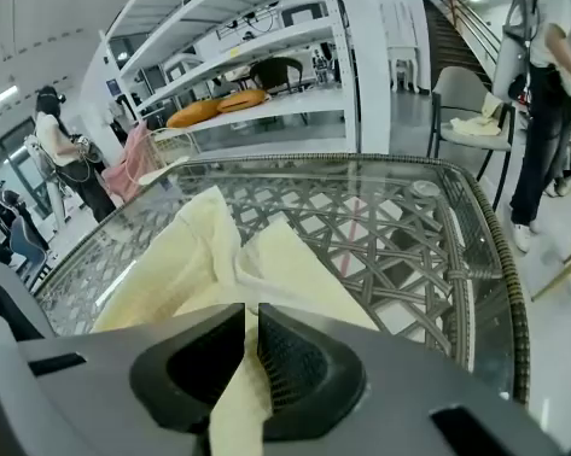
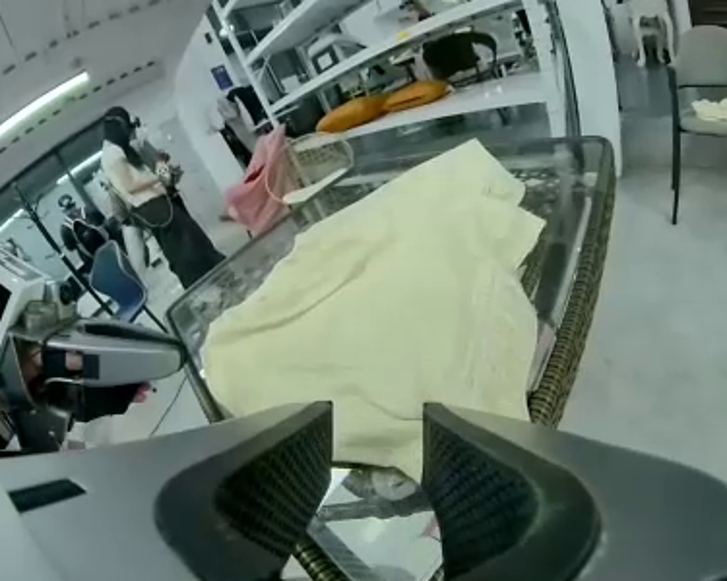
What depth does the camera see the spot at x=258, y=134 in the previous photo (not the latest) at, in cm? 180.2 centimetres
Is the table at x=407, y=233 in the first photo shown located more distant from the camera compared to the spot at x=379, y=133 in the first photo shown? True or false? false
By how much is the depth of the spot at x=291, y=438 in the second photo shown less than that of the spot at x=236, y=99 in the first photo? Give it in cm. 101.5 centimetres
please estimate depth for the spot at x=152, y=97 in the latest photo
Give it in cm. 351.7 centimetres
